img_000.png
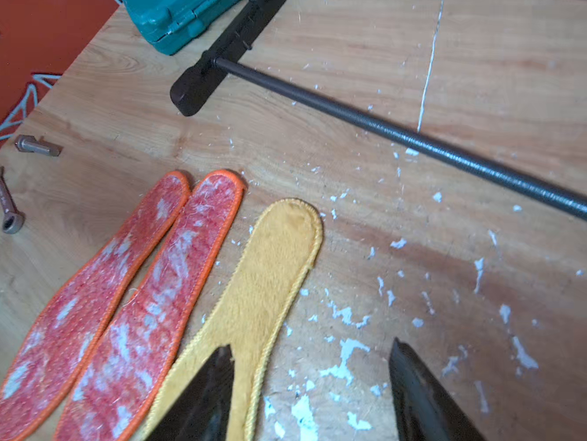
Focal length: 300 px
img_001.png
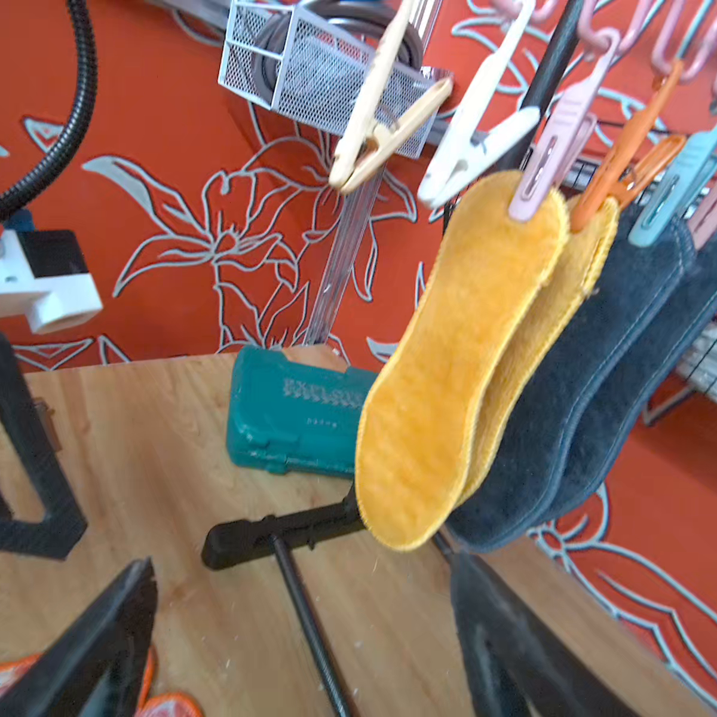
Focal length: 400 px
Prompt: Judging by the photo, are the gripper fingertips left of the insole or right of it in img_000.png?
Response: Right.

